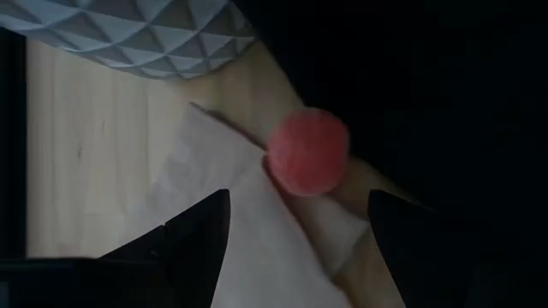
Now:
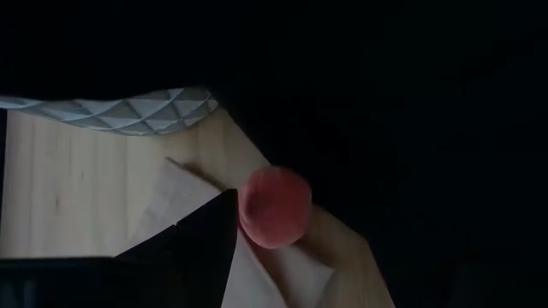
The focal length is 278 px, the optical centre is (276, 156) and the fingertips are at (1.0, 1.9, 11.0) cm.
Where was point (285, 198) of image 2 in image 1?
[319, 143]
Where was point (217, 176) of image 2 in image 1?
[244, 124]
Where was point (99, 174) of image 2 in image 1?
[121, 124]
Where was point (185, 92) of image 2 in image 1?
[212, 23]
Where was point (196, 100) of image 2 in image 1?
[223, 35]
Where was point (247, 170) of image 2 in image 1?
[277, 118]
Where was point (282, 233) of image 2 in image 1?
[315, 180]
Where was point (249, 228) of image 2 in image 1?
[279, 173]
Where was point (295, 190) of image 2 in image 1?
[331, 135]
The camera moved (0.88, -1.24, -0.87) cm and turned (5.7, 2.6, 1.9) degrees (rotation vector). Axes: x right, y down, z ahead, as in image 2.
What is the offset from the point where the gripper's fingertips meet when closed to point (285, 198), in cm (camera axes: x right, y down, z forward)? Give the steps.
In image 1: (319, 143)
Lens distortion: small
Without the rotation = (319, 143) rotated by (-5.7, -2.6, -1.9) degrees = (306, 169)
Parallax in y = 169 − 198 = -29 px
Pixels from centre = 169 − 156 = 13 px
Depth = (focal length × move down − pixels from centre × move ahead) / parallax = (278 × (-1.24) − 13 × (-0.87)) / (-29) = (-344.72 − (-11.31)) / (-29) = -333.41 / (-29) = 11.5 cm
Right of the camera = (x − centre x) × depth / focal length = (285 − 276) × 11.5 / 278 = 0.4 cm
Down from the camera = (y − centre y) × depth / focal length = (198 − 156) × 11.5 / 278 = 1.7 cm
Offset = (right, down, depth) − fingertips = (0.4, 1.7, 11.5) − (1.0, 1.9, 11.0) = (-0.6, -0.2, 0.5) cm
Between the fingers? maybe
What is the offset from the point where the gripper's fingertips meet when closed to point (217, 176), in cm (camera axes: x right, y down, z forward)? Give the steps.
In image 1: (244, 124)
Lens distortion: small
Without the rotation = (244, 124) rotated by (-5.7, -2.6, -1.9) degrees = (231, 153)
Parallax in y = 153 − 176 = -23 px
Pixels from centre = 153 − 156 = -3 px
Depth = (focal length × move down − pixels from centre × move ahead) / parallax = (278 × (-1.24) − (-3) × (-0.87)) / (-23) = (-344.72 − 2.61) / (-23) = -347.33 / (-23) = 15.1 cm
Right of the camera = (x − centre x) × depth / focal length = (217 − 276) × 15.1 / 278 = -3.2 cm
Down from the camera = (y − centre y) × depth / focal length = (176 − 156) × 15.1 / 278 = 1.1 cm
Offset = (right, down, depth) − fingertips = (-3.2, 1.1, 15.1) − (1.0, 1.9, 11.0) = (-4.2, -0.8, 4.1) cm
Between the fingers? no
